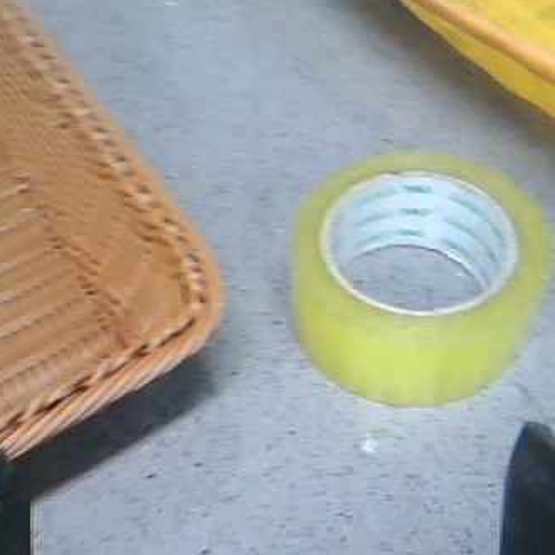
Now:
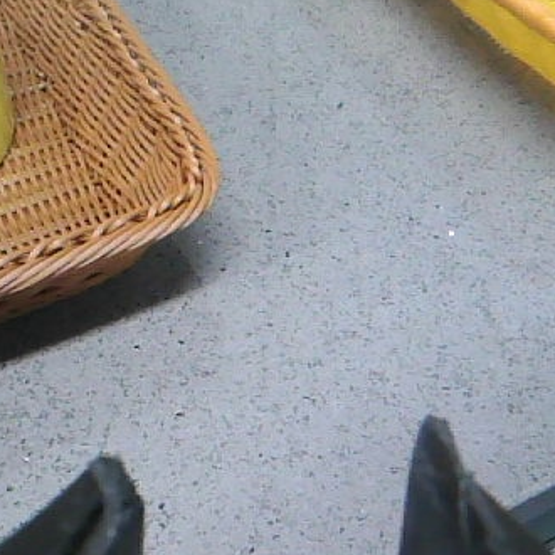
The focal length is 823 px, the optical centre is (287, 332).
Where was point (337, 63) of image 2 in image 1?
[329, 121]
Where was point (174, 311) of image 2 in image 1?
[187, 429]
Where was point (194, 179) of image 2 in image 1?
[197, 297]
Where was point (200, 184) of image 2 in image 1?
[205, 302]
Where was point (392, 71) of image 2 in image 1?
[389, 124]
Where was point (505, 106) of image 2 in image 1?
[514, 151]
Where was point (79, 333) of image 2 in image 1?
[89, 466]
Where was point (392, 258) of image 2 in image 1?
hidden
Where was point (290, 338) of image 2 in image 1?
[315, 446]
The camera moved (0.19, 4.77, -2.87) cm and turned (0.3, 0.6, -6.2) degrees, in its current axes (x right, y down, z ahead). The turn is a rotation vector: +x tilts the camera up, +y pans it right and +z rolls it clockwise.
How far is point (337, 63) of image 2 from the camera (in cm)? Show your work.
Match in image 1: (329, 121)
Lens distortion: small
Without the rotation = (329, 121) rotated by (-0.3, -0.6, 6.2) degrees = (343, 131)
Parallax in y = 131 - 63 = 68 px
Pixels from centre = 131 - 332 = -201 px
Depth = (focal length * move down - pixels from centre * move ahead) / parallax = (823 * 4.77 - (-201) * (-2.87)) / 68 = (3925.71 - 576.87) / 68 = 3348.84 / 68 = 49.2 cm
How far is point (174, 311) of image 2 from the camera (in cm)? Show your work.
Match in image 1: (187, 429)
Lens distortion: small
Without the rotation = (187, 429) rotated by (-0.3, -0.6, 6.2) degrees = (168, 422)
Parallax in y = 422 - 311 = 111 px
Pixels from centre = 422 - 332 = 90 px
Depth = (focal length * move down - pixels from centre * move ahead) / parallax = (823 * 4.77 - 90 * (-2.87)) / 111 = (3925.71 - (-258.3)) / 111 = 4184.01 / 111 = 37.7 cm
